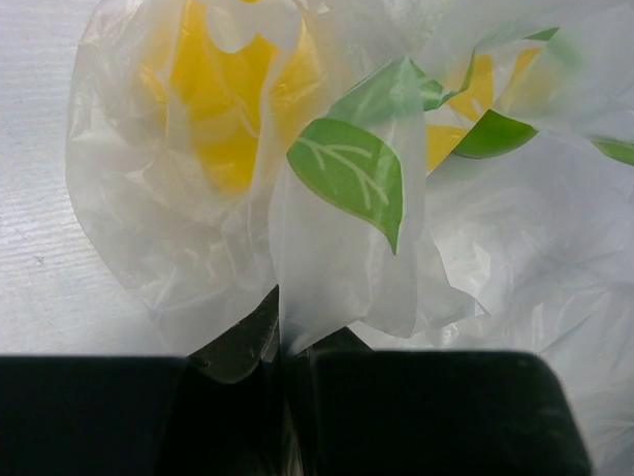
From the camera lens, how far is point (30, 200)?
174 millimetres

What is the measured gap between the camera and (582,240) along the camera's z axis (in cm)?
30.9

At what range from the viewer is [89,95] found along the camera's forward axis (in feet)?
0.612

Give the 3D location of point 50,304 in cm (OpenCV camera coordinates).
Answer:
(-11.6, 2.9, 17.2)

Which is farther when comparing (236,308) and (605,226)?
(605,226)

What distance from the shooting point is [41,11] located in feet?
0.605

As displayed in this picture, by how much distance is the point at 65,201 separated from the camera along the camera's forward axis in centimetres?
17.9

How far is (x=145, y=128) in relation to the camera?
189mm

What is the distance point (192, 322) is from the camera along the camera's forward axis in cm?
19.2

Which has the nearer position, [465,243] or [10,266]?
[10,266]

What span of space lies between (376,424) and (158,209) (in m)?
0.181

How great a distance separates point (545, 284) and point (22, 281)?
1.037ft

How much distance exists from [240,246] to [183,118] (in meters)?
0.066

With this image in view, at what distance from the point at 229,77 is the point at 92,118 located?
0.066 metres

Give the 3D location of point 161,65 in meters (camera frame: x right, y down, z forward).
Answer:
(-0.073, -0.081, 0.188)

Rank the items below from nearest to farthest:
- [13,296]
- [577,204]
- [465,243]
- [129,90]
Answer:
[13,296], [129,90], [465,243], [577,204]

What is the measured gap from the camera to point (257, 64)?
0.650ft

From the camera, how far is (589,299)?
0.998 ft

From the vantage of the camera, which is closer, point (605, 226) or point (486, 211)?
point (486, 211)

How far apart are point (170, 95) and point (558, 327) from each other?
29.5 centimetres

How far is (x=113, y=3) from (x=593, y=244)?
14.01 inches

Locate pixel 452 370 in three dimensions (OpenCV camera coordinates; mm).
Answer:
(11, 11, 32)

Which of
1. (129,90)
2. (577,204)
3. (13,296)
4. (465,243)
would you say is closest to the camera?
(13,296)
